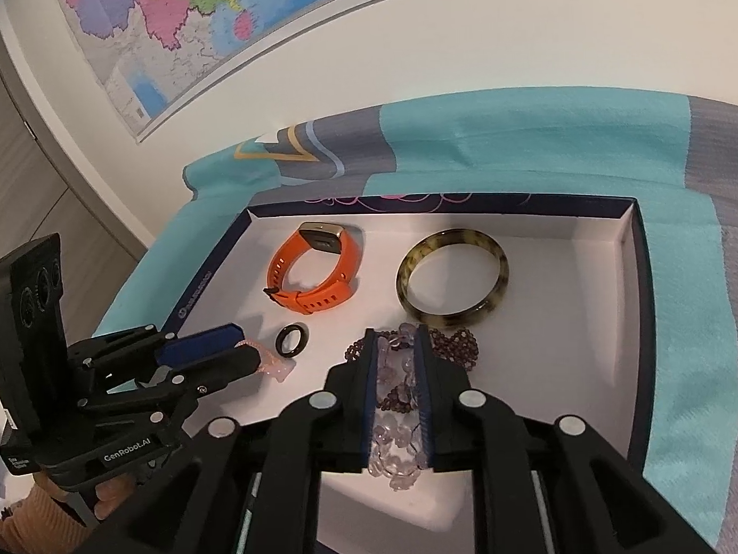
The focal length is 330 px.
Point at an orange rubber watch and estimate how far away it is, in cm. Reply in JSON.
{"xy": [332, 238], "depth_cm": 21.1}
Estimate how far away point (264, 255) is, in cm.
25.6
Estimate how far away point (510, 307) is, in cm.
15.3
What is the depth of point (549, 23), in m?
0.16
